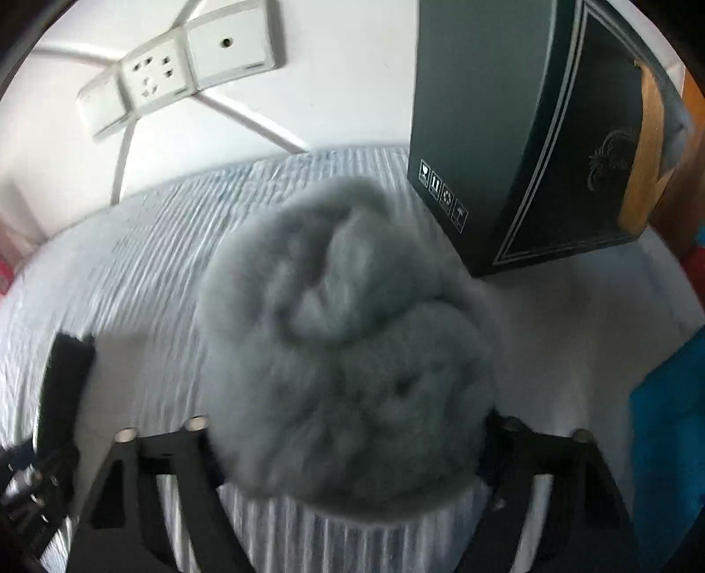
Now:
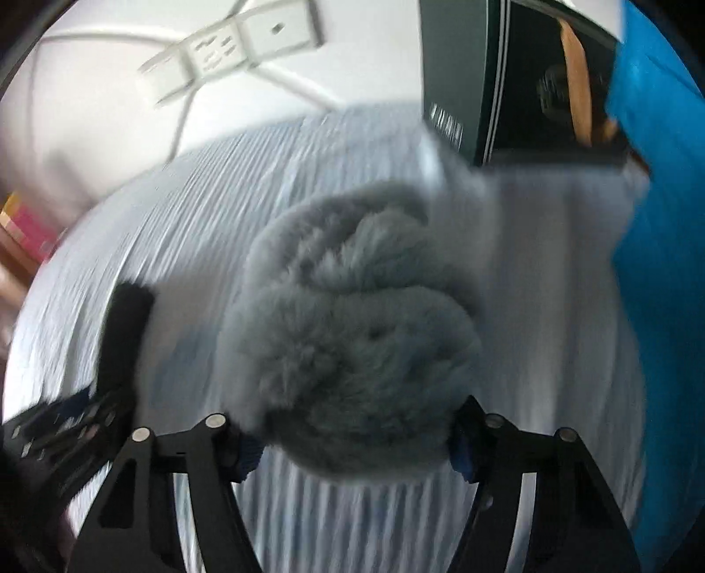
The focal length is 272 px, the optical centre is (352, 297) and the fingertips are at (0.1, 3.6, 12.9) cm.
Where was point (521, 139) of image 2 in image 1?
[549, 231]
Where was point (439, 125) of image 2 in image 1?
[434, 194]
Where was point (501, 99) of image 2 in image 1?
[546, 166]
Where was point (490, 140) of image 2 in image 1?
[514, 227]
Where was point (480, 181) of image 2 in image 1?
[481, 287]
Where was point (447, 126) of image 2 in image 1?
[445, 198]
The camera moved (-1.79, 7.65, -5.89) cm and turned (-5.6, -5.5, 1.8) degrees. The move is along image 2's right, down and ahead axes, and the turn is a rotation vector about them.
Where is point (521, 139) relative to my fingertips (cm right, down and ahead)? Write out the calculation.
Match in image 1: (549, 231)
Lens distortion: too large to triangulate
Estimated depth ≈ 16.5 cm
Right of the camera ≈ 14.0 cm
Down from the camera ≈ -13.1 cm
Offset = (right, down, depth) − fingertips = (14.0, -13.1, 16.5) − (0.1, 3.6, 12.9) = (13.9, -16.7, 3.6) cm
Is that point where the fingertips would close? no
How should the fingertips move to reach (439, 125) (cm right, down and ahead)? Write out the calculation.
Match in image 1: (434, 194)
Lens distortion: too large to triangulate
Estimated depth ≈ 20.2 cm
Right of the camera ≈ 7.9 cm
Down from the camera ≈ -15.6 cm
Offset = (right, down, depth) − fingertips = (7.9, -15.6, 20.2) − (0.1, 3.6, 12.9) = (7.8, -19.2, 7.3) cm
Is that point where the fingertips would close? no
